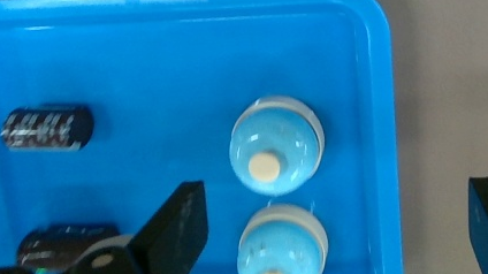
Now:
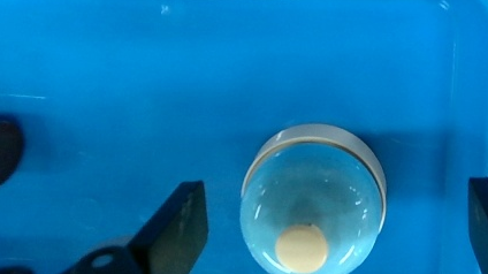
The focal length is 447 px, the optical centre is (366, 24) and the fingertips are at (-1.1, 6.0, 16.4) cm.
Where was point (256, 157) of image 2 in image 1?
[240, 118]
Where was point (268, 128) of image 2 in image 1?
[248, 99]
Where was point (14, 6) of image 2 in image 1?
[80, 36]
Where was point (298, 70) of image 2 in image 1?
[263, 61]
